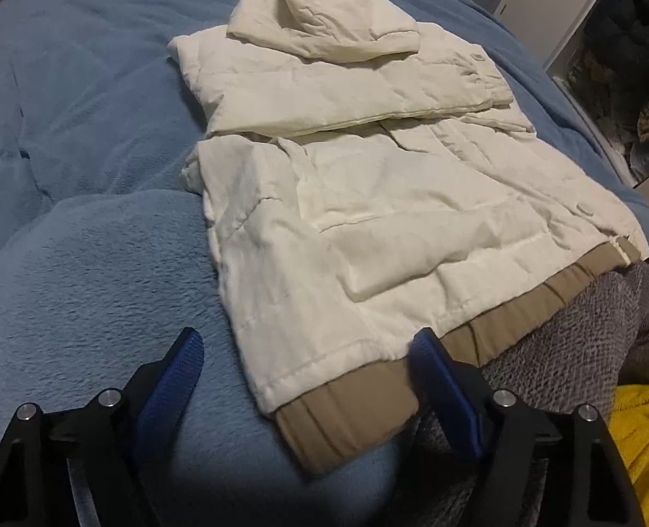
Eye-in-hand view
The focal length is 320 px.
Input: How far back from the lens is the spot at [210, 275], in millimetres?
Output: Approximately 124 millimetres.
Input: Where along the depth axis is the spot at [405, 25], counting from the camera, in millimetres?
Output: I'd estimate 366 millimetres.
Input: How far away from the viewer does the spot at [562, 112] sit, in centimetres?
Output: Somewhere near 48.6 centimetres.
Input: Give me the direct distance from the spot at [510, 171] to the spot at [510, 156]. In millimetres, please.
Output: Somewhere around 46 millimetres.
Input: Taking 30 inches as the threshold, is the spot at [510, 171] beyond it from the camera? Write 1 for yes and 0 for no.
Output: 0
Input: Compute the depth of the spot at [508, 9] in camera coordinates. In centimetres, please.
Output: That's 162.4 centimetres.
